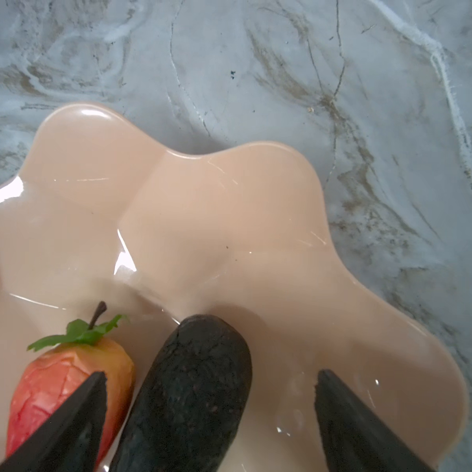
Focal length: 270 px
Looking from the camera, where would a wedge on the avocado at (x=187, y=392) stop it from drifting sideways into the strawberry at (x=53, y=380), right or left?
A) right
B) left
B
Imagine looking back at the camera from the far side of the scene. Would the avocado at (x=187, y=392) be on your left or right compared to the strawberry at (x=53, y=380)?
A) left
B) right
A
